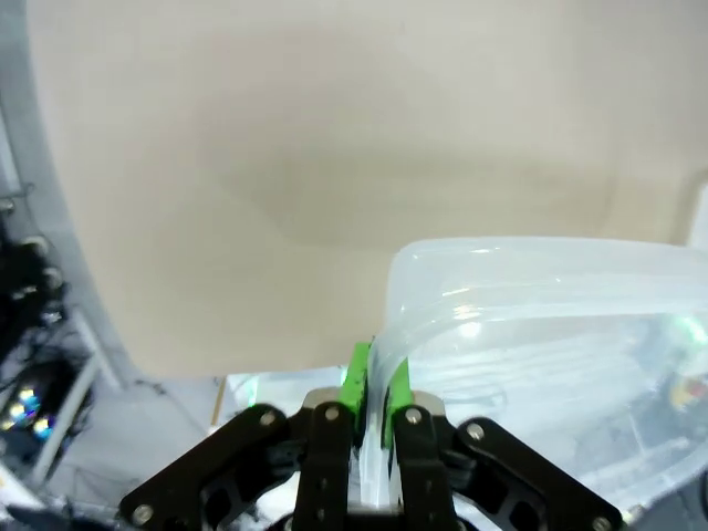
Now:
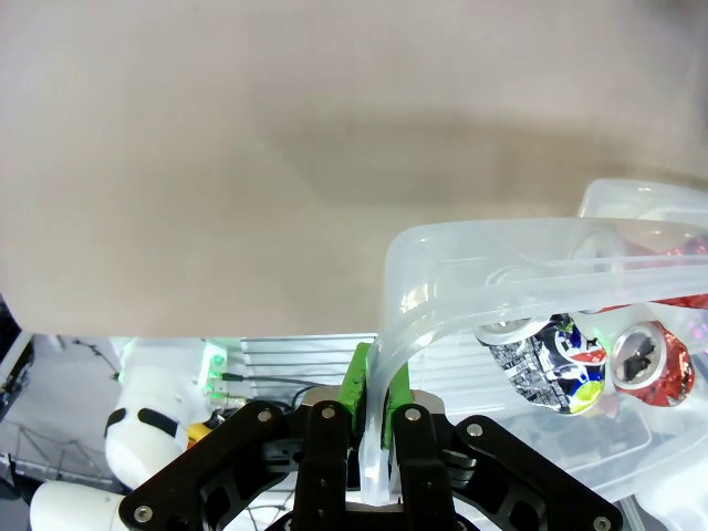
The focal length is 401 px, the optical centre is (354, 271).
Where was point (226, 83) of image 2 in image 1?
[433, 100]
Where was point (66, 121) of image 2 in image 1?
[239, 135]
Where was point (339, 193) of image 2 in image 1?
[528, 207]
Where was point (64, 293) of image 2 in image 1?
[212, 330]
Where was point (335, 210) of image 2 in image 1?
[523, 223]
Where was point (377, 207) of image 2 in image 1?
[557, 218]
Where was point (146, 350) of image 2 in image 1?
[282, 383]
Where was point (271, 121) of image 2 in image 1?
[475, 139]
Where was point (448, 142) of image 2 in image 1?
[612, 156]
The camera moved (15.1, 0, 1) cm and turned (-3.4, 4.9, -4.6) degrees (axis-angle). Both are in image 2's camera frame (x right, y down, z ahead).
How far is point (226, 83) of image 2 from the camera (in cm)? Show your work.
In image 1: (433, 100)
Lens distortion: too large to triangulate
Depth by eye ≈ 28.4 cm
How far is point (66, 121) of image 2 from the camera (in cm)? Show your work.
In image 1: (239, 135)
Lens distortion: too large to triangulate
Depth by eye ≈ 27.9 cm
